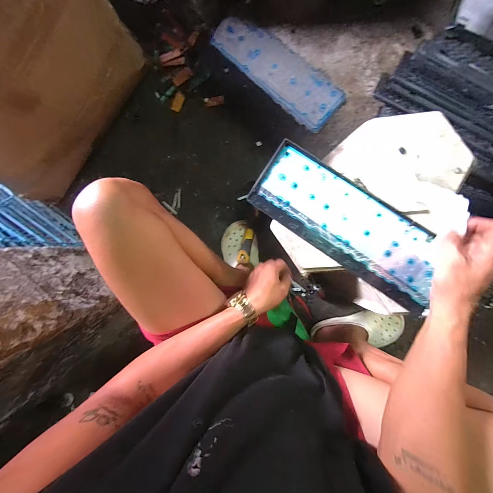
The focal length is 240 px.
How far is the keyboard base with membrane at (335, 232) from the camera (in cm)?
46.6
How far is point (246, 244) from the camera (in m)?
0.635
